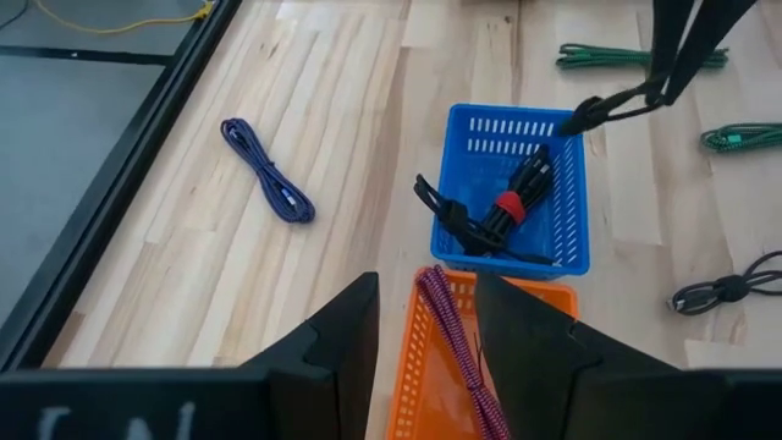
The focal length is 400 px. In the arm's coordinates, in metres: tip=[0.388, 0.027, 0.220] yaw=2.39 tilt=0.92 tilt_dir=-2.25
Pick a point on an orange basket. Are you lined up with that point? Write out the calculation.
Orange basket: pixel (430, 377)
Spot straight below the gripper: (438, 407)
Error right in the image ≈ -0.004 m
Error up in the image ≈ 0.022 m
Image right, in the arm's axes = (cos(yaw), sin(yaw)) = (cos(2.39), sin(2.39)) = (-0.731, 0.683)
Image up, in the arm's axes = (-sin(yaw), cos(yaw)) = (-0.683, -0.731)
Move = error right × image right + error up × image up = -0.004 × (-0.731, 0.683) + 0.022 × (-0.683, -0.731) = (-0.012, -0.019) m
Target = tip + move = (0.388, 0.027) + (-0.012, -0.019) = (0.376, 0.008) m
Length of the move = √((-0.012)² + (-0.019)²) = 0.022 m
Lined up (within 0.02 m)? 0.022 ≥ 0.02, so no
